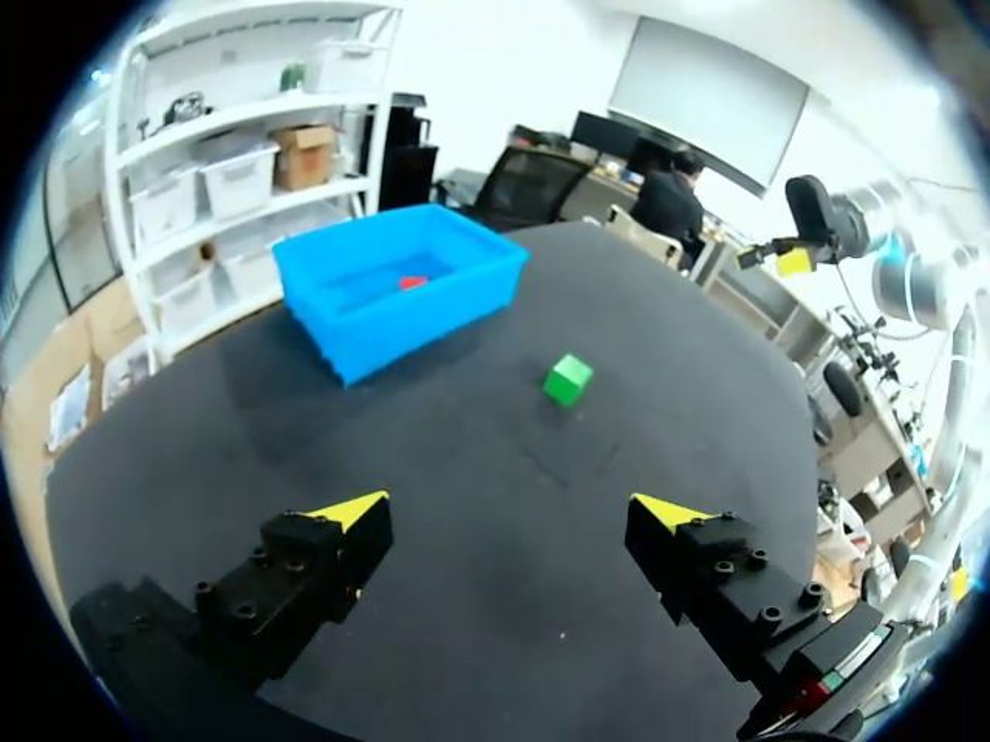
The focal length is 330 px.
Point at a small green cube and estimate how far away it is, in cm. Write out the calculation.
Position in the image: (568, 377)
Edge pixels: (554, 400), (581, 360)
Span in pixels = √((581 - 554)² + (400 - 360)²) = 48 px
Real span ≈ 4.4 cm
Distance = focal length × real span / span in pixels = 330 × 4.4 / 48 = 30.3 cm
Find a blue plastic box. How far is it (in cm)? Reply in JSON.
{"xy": [342, 271], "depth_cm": 33.4}
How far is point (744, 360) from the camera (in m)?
0.48
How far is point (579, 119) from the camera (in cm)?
223.9
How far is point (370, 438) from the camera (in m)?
0.22
